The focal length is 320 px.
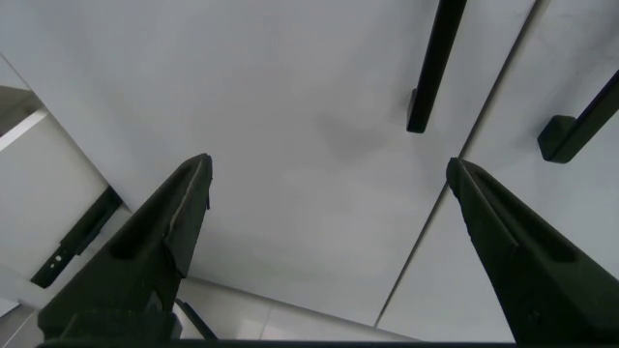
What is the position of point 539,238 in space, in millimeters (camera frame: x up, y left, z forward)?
(-17, -63, 84)

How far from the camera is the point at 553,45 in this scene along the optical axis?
167mm

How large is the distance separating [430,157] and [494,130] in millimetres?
47

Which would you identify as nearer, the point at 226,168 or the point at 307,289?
the point at 226,168

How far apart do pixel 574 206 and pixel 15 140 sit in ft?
1.737

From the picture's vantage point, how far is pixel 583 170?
0.216 m

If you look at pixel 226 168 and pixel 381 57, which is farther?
pixel 226 168

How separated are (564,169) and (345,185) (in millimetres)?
164

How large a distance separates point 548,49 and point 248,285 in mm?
557

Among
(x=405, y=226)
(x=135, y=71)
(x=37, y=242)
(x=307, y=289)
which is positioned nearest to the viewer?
(x=135, y=71)

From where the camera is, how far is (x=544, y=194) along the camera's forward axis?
240 millimetres

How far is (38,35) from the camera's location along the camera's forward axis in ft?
0.823

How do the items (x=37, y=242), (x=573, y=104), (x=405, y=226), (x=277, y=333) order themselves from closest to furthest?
(x=573, y=104) → (x=405, y=226) → (x=37, y=242) → (x=277, y=333)

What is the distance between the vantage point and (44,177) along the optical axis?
0.372 meters

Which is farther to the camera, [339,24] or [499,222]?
[339,24]

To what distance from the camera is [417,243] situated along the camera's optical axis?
0.336 metres

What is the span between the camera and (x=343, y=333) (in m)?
0.615

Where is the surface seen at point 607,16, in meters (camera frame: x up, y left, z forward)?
(0.077, -0.146, 0.152)

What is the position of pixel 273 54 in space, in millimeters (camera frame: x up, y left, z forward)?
(80, 23, 210)

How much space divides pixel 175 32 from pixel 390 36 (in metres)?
0.143

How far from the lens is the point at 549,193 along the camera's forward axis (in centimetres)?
23.9

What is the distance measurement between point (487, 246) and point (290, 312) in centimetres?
60.3

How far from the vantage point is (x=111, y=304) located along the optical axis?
0.063 metres
